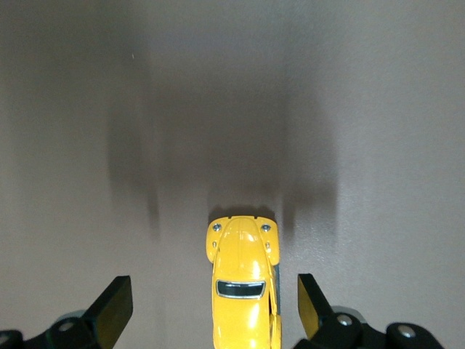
**Question:** The gripper should point straight at the yellow beetle car at [243, 243]. How far must it move in each in-plane direction? Round it. Don't use digits.
**Answer:** Right two centimetres, up two centimetres

